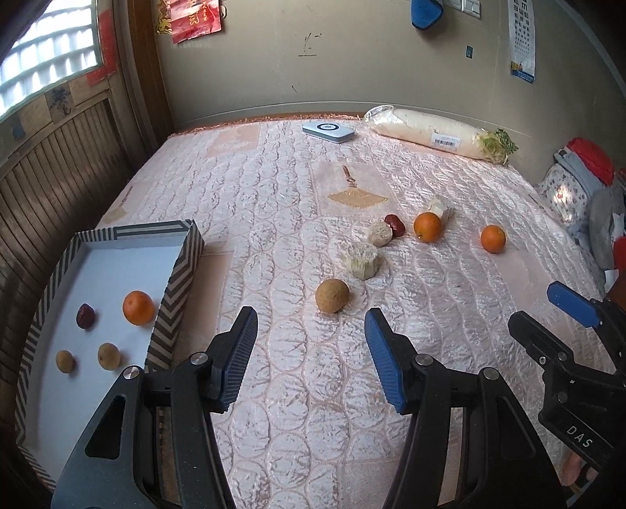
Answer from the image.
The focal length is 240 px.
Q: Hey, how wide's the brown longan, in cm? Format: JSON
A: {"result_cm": 2.9}
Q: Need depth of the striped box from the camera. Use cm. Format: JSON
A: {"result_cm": 18.5}
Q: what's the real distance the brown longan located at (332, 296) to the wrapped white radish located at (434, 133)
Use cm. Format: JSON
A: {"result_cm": 38.4}
